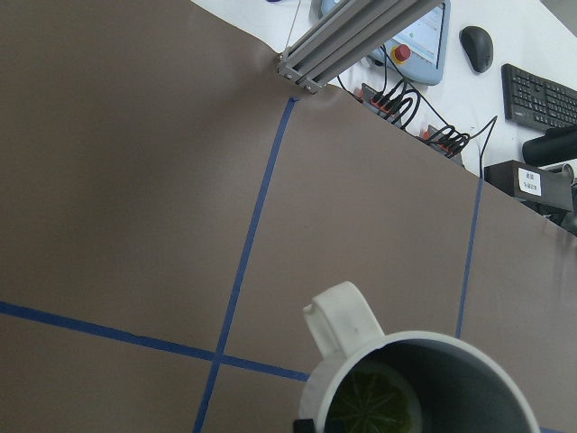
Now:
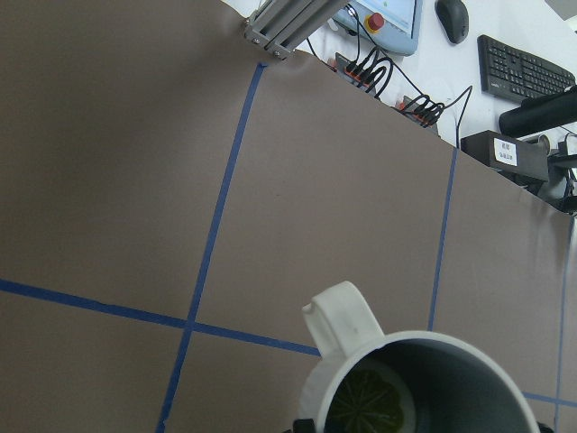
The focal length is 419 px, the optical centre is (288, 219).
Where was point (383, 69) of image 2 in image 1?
[409, 100]
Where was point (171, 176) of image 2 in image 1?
[204, 208]
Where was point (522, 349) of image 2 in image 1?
[546, 384]
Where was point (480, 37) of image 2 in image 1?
[503, 66]
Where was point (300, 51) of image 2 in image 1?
[330, 85]
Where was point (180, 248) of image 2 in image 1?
[211, 280]
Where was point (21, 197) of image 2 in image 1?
[60, 229]
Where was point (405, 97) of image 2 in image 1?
[429, 127]
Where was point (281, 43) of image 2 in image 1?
[313, 79]
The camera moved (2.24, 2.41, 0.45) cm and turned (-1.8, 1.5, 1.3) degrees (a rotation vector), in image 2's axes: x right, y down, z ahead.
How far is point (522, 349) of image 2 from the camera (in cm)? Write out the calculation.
In image 1: (546, 384)
Lens distortion: small
Without the rotation = (546, 384) rotated by (1.8, -1.5, -1.3) degrees = (532, 361)
Parallax in y = 361 − 349 = 12 px
Pixels from centre = 361 − 219 = 142 px
Depth = (focal length × move down − pixels from centre × move ahead) / parallax = (419 × 2.41 − 142 × 0.45) / 12 = (1009.79 − 63.9) / 12 = 945.89 / 12 = 78.8 cm
